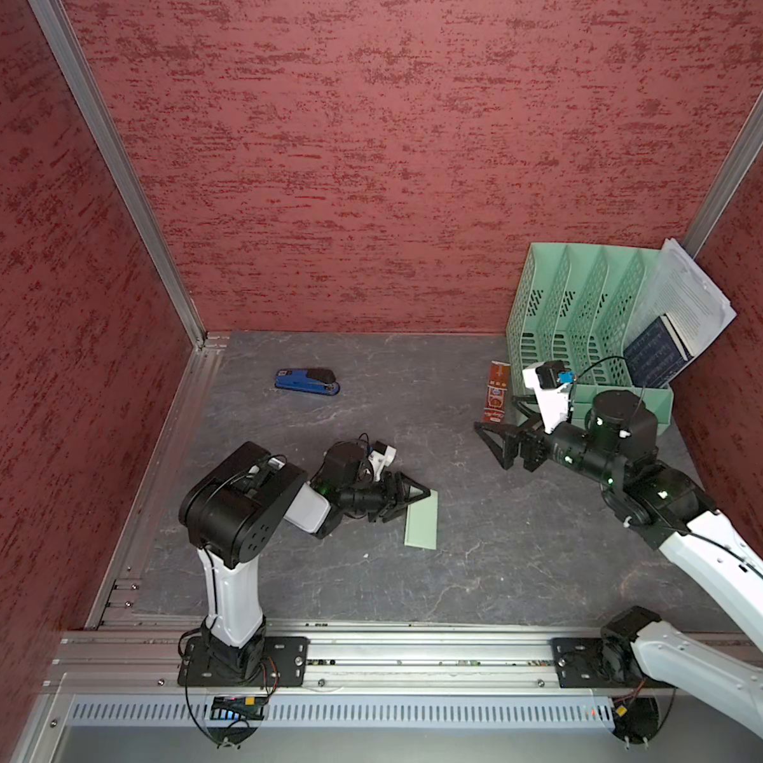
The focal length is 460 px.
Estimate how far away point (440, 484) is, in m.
0.962
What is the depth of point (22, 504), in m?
0.686
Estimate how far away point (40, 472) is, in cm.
72.3
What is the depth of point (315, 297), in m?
1.180
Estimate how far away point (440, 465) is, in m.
0.996
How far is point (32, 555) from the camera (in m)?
0.706
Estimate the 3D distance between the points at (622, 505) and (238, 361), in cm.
94.1
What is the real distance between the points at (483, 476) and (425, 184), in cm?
61.8
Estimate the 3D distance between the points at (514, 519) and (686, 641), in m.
0.353
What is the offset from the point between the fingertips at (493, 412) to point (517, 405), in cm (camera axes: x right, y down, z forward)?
4.3, -1.1, 2.1
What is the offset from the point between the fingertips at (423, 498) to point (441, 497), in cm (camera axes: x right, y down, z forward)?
3.9, 0.7, 3.1
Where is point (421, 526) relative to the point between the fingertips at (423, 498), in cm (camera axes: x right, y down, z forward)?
-0.5, 4.9, -2.4
